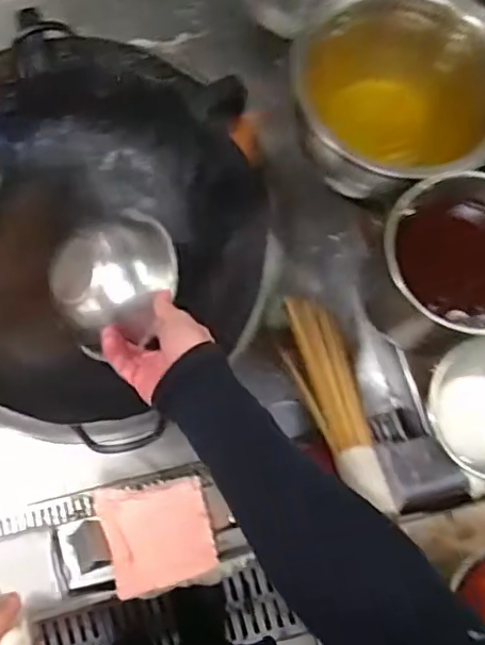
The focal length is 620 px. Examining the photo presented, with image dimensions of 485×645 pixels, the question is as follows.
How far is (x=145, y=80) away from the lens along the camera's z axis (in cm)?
82.6

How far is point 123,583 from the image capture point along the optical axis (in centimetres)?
65.9

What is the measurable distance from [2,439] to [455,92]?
733 millimetres

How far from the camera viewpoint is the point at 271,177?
919 mm

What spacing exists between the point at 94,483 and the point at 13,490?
0.366ft

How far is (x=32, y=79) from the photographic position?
2.630ft

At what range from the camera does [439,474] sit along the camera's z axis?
0.793 metres

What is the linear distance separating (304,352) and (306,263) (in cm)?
18.2

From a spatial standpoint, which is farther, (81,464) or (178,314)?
(81,464)

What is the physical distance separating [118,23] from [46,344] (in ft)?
1.980

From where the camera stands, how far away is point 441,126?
90.7cm

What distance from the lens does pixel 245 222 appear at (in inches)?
31.15

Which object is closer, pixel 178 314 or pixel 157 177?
pixel 178 314

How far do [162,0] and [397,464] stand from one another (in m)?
0.803

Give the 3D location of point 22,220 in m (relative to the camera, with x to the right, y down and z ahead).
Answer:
(-0.284, -0.128, 0.783)

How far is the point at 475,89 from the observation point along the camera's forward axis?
863 mm

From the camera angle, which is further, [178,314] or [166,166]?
[166,166]

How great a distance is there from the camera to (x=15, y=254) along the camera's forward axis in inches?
30.22

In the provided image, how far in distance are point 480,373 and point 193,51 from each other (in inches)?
24.44

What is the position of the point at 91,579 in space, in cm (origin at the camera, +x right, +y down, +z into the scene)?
(-17.5, 30.0, 66.4)

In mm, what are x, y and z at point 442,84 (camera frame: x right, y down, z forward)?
(236, -283, 866)
